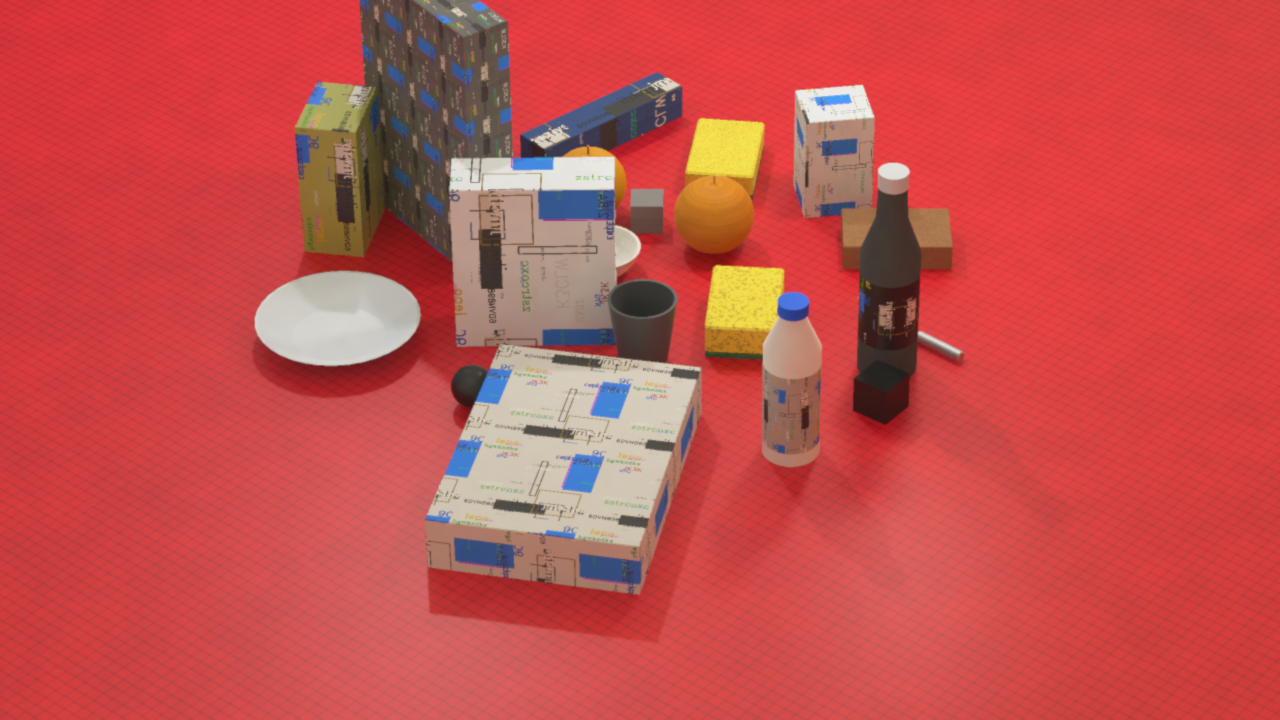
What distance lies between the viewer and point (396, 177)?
3.794m

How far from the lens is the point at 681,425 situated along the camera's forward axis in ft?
11.234

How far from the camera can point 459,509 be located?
3.319m

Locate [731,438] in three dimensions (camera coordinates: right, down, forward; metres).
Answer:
(0.089, 0.077, 3.500)

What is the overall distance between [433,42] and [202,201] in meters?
0.386

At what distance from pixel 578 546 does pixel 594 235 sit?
397 mm

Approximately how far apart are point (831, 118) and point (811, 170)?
6.3cm

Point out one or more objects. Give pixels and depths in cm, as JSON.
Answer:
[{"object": "cube", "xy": [881, 392], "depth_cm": 349.7}]

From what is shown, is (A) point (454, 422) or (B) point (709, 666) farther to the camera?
(A) point (454, 422)

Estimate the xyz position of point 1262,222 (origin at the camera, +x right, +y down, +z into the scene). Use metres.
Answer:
(0.660, -0.146, 3.802)

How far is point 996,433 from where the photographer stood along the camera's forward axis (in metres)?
3.502

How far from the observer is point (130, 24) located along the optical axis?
4.166 m

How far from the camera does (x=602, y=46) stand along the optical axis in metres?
4.114

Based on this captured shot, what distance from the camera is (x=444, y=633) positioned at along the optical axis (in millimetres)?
3263

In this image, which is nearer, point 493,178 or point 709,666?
point 709,666

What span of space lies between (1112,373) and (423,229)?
0.744m

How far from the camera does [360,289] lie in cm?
369.0
